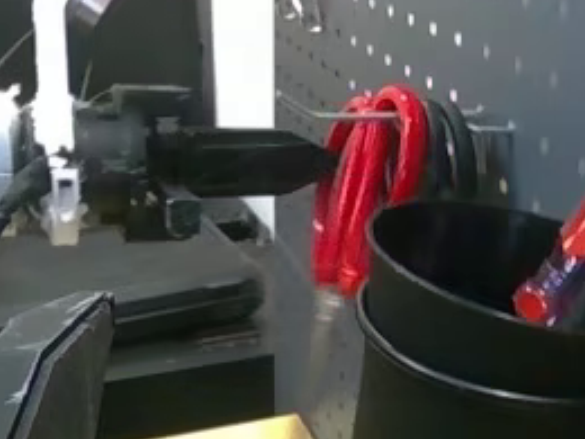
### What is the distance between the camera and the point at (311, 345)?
~63.1 centimeters

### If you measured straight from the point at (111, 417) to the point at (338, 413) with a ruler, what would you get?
~41.9 centimeters

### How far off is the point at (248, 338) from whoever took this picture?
~99.3 centimeters

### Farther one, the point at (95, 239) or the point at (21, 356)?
The point at (95, 239)

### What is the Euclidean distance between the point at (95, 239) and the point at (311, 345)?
~53.6 centimeters

